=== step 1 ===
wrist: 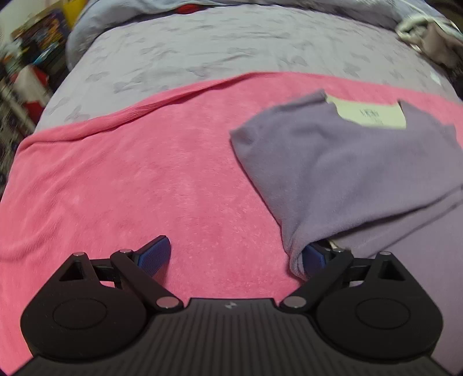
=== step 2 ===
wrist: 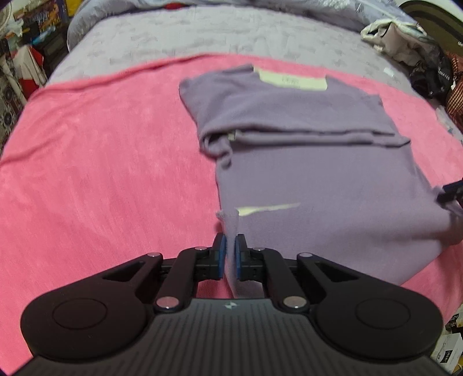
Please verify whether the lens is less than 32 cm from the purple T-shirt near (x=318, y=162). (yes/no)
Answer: Yes.
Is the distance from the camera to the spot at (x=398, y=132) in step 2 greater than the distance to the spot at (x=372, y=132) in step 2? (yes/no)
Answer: Yes.
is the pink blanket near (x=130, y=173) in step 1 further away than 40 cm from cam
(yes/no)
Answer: No.
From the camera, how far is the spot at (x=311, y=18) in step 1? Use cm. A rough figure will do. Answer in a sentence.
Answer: The distance between the camera and the spot at (x=311, y=18) in step 1 comes out to 48 cm.
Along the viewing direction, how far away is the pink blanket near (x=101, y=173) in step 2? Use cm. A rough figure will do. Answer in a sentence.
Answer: The camera sees the pink blanket near (x=101, y=173) in step 2 at a depth of 21 cm.
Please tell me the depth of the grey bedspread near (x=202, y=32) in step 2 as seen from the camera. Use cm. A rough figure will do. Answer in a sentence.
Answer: The grey bedspread near (x=202, y=32) in step 2 is at a depth of 45 cm.
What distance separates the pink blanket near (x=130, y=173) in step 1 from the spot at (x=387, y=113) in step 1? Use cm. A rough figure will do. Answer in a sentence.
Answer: In the real scene, the pink blanket near (x=130, y=173) in step 1 and the spot at (x=387, y=113) in step 1 are separated by 34 cm, point to point.
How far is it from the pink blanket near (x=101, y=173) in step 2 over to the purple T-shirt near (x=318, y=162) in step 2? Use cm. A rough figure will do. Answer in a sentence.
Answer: The actual distance between the pink blanket near (x=101, y=173) in step 2 and the purple T-shirt near (x=318, y=162) in step 2 is close to 25 cm.
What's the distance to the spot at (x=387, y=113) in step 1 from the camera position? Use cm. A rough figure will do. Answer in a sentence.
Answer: In camera coordinates, the spot at (x=387, y=113) in step 1 has a depth of 24 cm.
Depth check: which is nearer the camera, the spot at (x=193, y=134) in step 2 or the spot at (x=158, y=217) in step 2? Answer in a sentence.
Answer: Of the spot at (x=193, y=134) in step 2 and the spot at (x=158, y=217) in step 2, nearest the camera position is the spot at (x=158, y=217) in step 2.
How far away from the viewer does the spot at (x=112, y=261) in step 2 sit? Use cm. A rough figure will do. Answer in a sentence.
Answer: From where the picture was taken, the spot at (x=112, y=261) in step 2 is about 16 cm away.
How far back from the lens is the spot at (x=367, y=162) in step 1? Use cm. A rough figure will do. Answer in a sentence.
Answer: The depth of the spot at (x=367, y=162) in step 1 is 17 cm.
